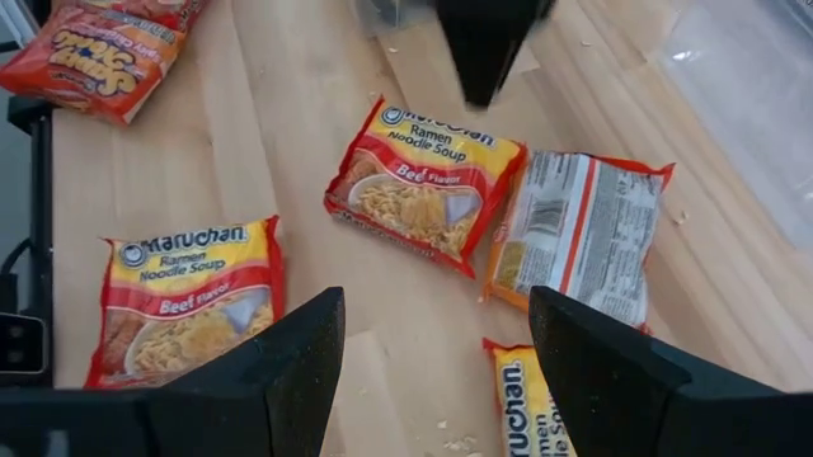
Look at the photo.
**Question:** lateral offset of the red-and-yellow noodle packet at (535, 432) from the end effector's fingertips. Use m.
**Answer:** 0.070 m right

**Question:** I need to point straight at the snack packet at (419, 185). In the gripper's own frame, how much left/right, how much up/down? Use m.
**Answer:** 0.002 m right and 0.024 m down

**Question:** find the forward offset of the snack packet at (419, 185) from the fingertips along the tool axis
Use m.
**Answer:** approx. 0.213 m

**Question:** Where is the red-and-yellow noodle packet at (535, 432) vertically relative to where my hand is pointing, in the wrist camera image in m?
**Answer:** 0.148 m down

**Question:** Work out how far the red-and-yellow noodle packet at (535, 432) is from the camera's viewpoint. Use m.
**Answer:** approx. 0.250 m

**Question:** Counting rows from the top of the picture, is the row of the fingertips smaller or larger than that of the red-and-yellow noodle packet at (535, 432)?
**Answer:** smaller

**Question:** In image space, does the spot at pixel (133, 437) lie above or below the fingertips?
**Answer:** below

